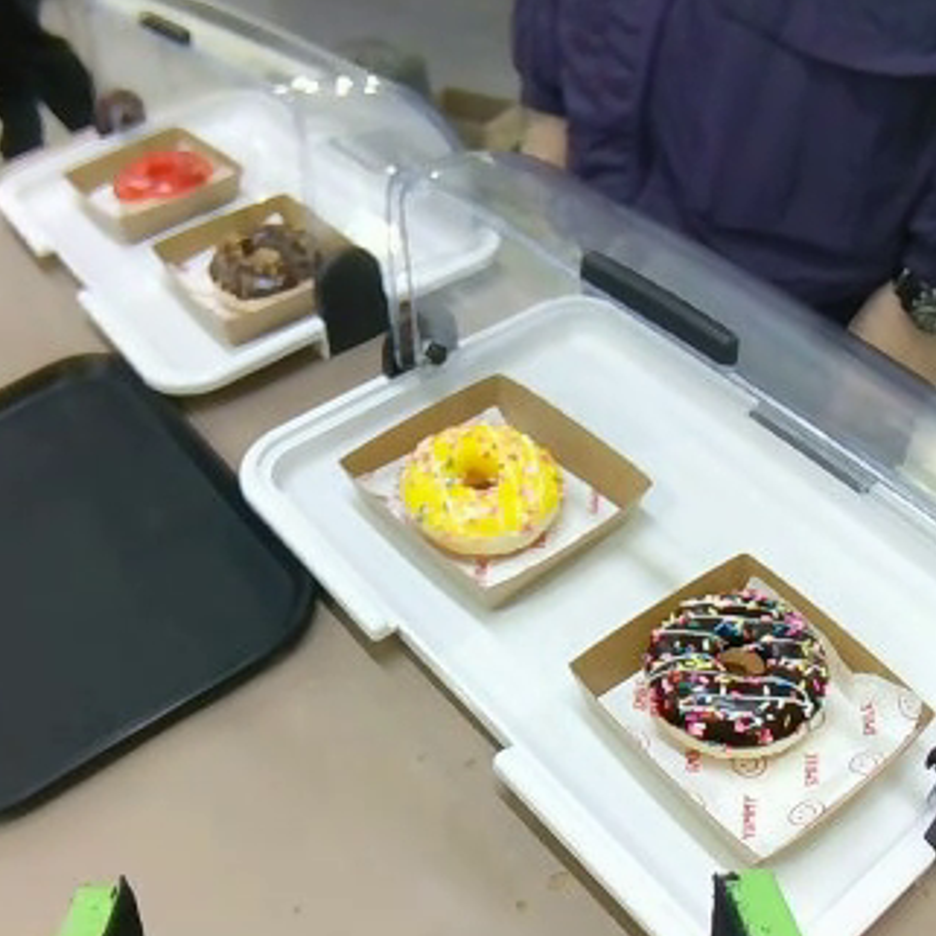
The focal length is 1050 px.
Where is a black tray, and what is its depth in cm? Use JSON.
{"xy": [56, 570], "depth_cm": 62.1}
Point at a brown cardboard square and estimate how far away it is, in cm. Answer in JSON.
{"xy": [572, 444], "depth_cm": 64.9}
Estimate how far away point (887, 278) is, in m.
0.79
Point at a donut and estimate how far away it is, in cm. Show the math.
Location: (736, 666)
Edges: (649, 690), (827, 660)
Size in the image = √((827 - 649)² + (690 - 660)²) = 181 px
Physical size ≈ 9.2 cm
Depth = focal length · physical size / size in the image = 1050 · 9.2 / 181 = 53.4 cm
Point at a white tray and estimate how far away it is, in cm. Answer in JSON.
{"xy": [852, 549], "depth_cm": 60.8}
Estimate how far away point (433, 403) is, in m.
0.66
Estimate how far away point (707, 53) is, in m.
0.70
